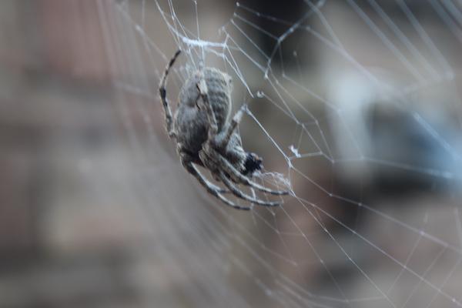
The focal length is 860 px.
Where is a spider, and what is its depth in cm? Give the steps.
Pixel: (211, 135)
Endpoints: (174, 55), (248, 209)
Size in the image = sqrt((248 - 174)**2 + (209 - 55)**2) = 171 px
Real size ~ 2.4 cm
Depth = focal length * real size / size in the image = 860 * 2.4 / 171 = 12.1 cm
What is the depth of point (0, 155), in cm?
17.2
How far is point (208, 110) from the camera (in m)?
0.118
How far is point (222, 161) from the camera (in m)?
0.121
